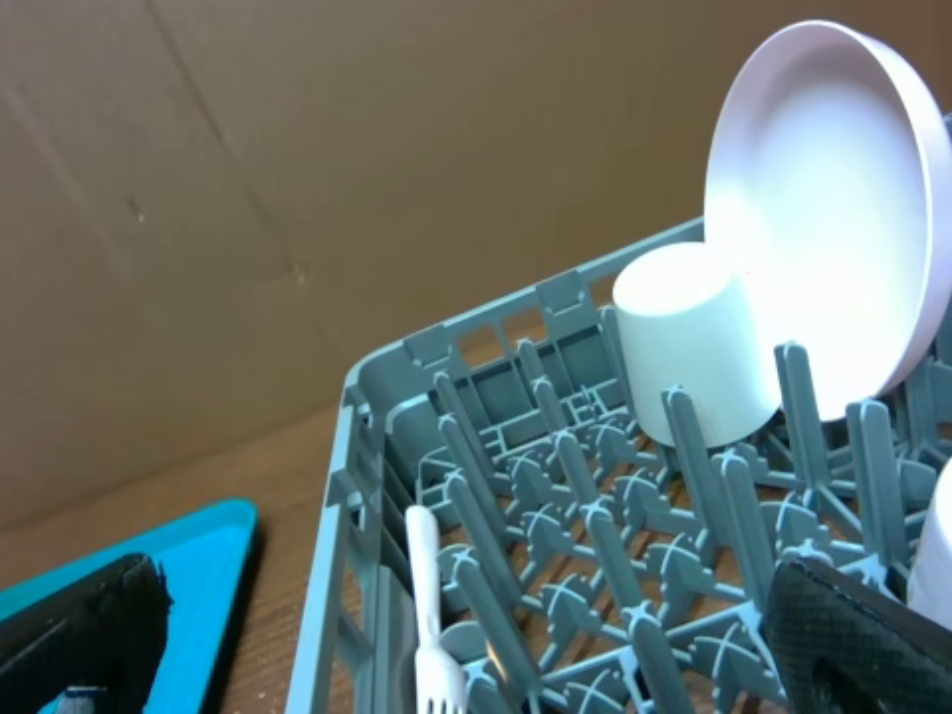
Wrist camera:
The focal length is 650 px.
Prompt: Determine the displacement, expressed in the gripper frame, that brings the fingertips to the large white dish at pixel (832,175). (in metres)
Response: 0.171 metres right, 0.022 metres up, 0.239 metres forward

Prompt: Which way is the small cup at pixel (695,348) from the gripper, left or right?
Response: right

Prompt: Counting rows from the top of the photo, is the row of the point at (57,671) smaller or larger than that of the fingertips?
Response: larger

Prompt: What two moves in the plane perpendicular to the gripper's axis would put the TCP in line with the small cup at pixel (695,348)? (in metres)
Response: 0.103 metres right, 0.049 metres down

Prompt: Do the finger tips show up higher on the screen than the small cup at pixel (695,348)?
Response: no

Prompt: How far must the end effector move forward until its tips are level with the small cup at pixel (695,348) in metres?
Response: 0.199 metres

